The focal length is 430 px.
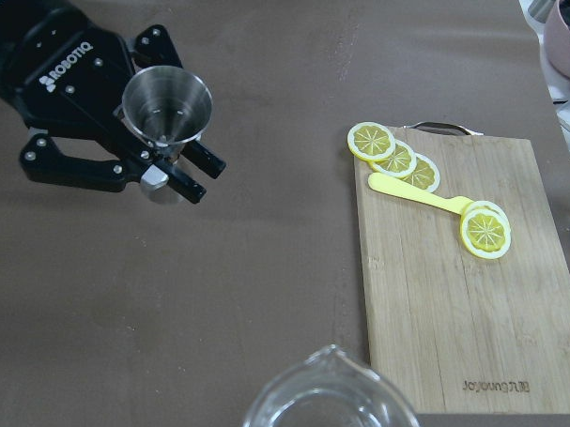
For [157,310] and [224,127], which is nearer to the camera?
[157,310]

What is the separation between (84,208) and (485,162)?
1.548 ft

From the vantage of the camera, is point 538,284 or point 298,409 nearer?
point 298,409

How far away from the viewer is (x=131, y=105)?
0.260m

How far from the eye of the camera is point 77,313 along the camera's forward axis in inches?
16.01

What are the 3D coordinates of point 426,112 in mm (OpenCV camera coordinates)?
(192, -137, 589)

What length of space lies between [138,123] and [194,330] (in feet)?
0.742

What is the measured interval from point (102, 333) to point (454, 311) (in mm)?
347

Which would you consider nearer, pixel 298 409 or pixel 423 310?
pixel 298 409

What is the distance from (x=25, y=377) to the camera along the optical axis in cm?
37.6

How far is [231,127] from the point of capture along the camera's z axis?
1.737 ft

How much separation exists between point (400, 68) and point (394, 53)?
3.1 centimetres

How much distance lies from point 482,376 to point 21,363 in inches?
16.87

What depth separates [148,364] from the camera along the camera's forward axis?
1.302 ft

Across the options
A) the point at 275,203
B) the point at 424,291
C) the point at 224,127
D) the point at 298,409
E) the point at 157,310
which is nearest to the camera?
the point at 298,409

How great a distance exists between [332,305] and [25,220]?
0.325 m

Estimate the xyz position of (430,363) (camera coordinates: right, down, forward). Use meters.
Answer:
(0.141, 0.146, 0.421)

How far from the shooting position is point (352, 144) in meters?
0.520

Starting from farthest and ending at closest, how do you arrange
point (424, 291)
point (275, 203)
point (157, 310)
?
1. point (275, 203)
2. point (424, 291)
3. point (157, 310)

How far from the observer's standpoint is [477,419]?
0.420 meters

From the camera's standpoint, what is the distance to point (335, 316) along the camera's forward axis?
44.4 centimetres

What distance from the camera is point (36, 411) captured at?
367 mm

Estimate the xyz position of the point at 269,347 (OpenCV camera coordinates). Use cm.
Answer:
(-1.5, 13.0, 42.0)
